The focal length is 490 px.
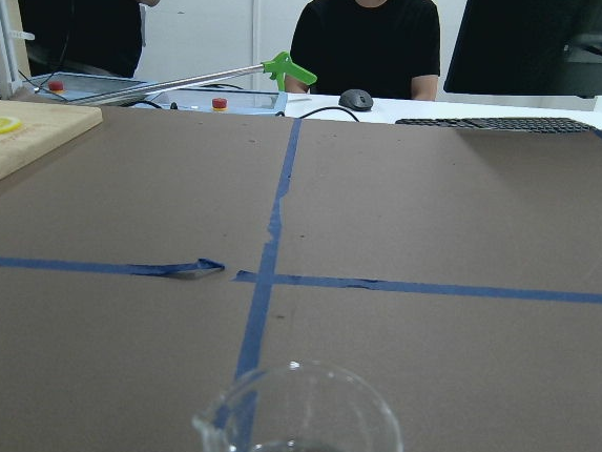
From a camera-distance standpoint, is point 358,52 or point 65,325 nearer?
point 65,325

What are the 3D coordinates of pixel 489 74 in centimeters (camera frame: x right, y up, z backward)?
(27.0, 21.8, -69.4)

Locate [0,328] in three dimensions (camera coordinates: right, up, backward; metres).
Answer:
(-0.151, -0.052, -0.245)

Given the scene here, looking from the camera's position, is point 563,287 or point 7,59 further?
point 7,59

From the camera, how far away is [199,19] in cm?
238.5

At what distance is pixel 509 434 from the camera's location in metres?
0.203

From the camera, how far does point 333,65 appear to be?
61.28 inches

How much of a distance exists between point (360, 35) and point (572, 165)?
1.124 m

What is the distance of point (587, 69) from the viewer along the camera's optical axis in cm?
73.8

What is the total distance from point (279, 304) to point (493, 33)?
0.566m

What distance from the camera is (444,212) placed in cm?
40.3

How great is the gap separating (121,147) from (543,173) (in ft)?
1.445

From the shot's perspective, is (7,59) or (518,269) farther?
(7,59)

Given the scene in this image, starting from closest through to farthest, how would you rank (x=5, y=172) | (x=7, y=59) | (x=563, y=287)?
(x=563, y=287) → (x=5, y=172) → (x=7, y=59)

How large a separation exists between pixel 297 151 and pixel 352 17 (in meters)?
1.159

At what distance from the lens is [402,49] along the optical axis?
1510mm

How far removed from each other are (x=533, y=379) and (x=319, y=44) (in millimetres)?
1474

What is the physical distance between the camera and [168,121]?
0.604 meters

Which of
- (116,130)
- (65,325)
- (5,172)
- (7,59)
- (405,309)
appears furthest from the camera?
(7,59)

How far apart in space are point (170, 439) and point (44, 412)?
0.181ft

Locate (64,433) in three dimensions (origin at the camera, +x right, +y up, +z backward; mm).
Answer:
(-93, -82, -192)

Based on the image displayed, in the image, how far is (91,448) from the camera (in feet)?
0.612

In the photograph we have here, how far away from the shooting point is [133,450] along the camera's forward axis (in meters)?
0.187
